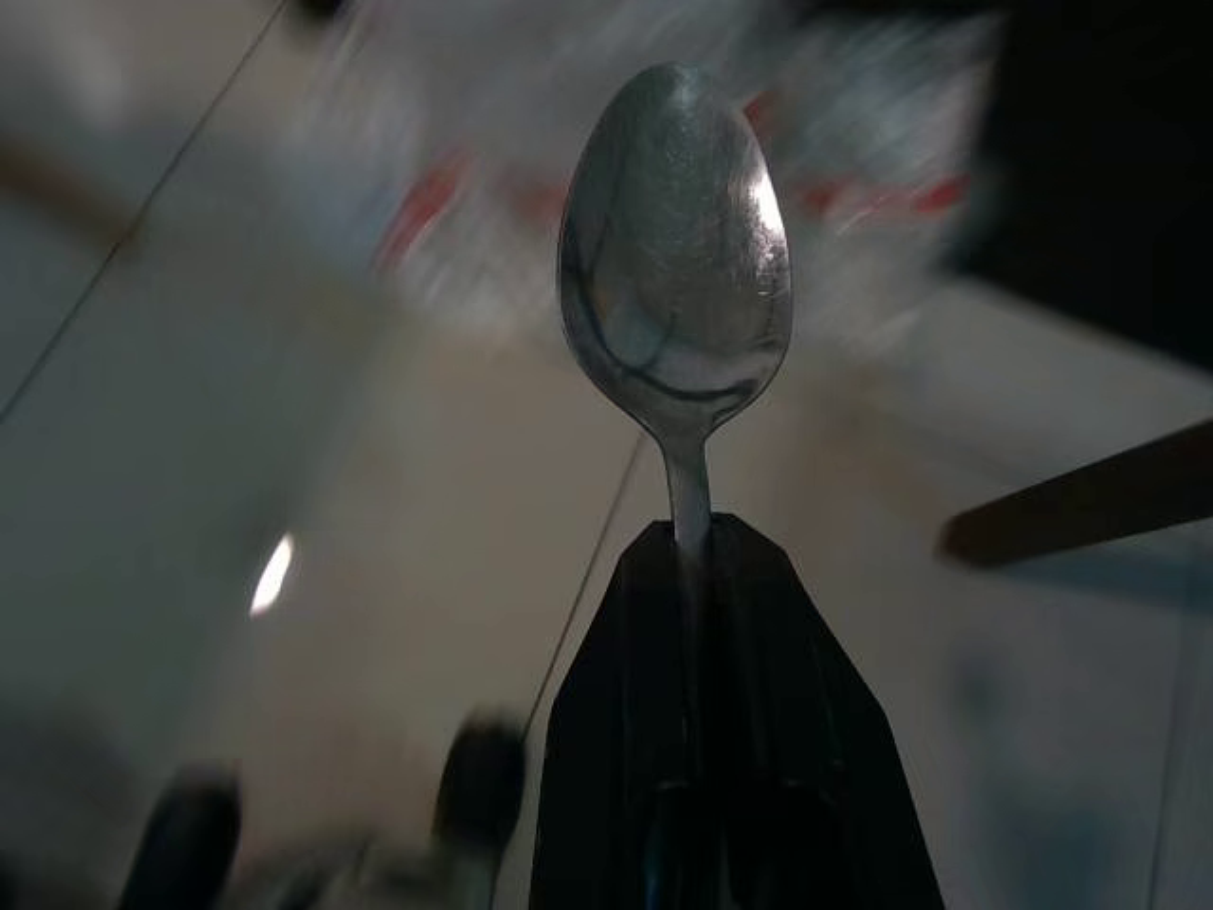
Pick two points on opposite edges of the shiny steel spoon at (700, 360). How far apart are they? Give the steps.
Actual size ≈ 3.2 cm
Endpoints: (584, 369), (784, 355)
Apparent size = √((784 - 584)² + (369 - 355)²) = 200 px
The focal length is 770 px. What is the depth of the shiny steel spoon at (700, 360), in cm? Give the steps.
Distance = focal length × actual size / apparent size = 770 × 3.2 / 200 = 12.3 cm
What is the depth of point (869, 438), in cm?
78.2
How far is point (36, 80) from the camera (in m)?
0.852
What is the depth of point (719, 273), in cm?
12.0
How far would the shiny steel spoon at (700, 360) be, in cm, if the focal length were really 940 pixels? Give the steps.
Distance = focal length × actual size / apparent size = 940 × 3.2 / 200 = 15.0 cm
